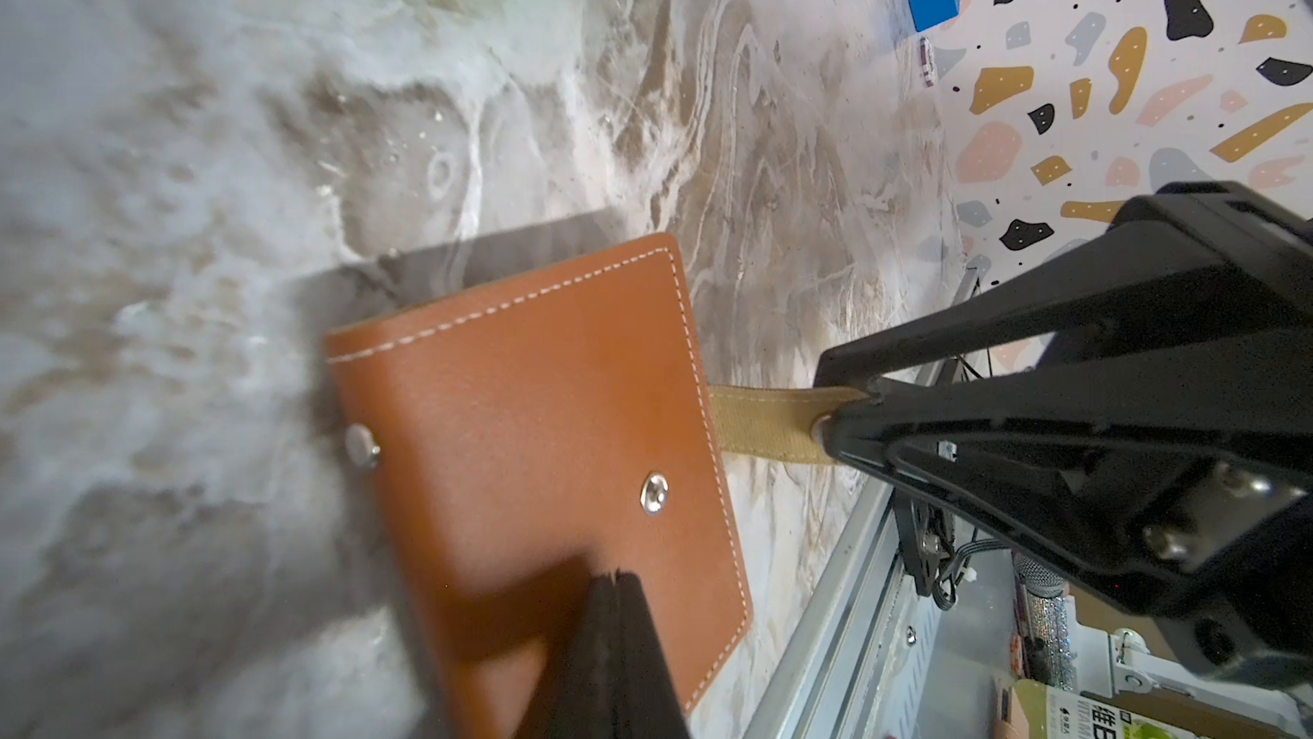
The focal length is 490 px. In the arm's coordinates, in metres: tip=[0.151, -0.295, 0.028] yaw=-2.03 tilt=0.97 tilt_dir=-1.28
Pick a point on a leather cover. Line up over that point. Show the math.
Leather cover: pixel (527, 391)
Spot straight below the gripper: (556, 578)
Error right in the picture ≈ -0.021 m
Error up in the picture ≈ 0.039 m
Picture right, in the arm's axes = (cos(yaw), sin(yaw)) = (cos(-2.03), sin(-2.03)) = (-0.443, -0.896)
Picture up, in the arm's axes = (-sin(yaw), cos(yaw)) = (0.896, -0.443)
Move = error right × picture right + error up × picture up = -0.021 × (-0.443, -0.896) + 0.039 × (0.896, -0.443) = (0.044, 0.002) m
Target = tip + move = (0.151, -0.295) + (0.044, 0.002) = (0.195, -0.293) m
Length of the move = √(0.044² + 0.002²) = 0.044 m
Lined up before the move (within 0.02 m)? 0.044 ≥ 0.02, so no
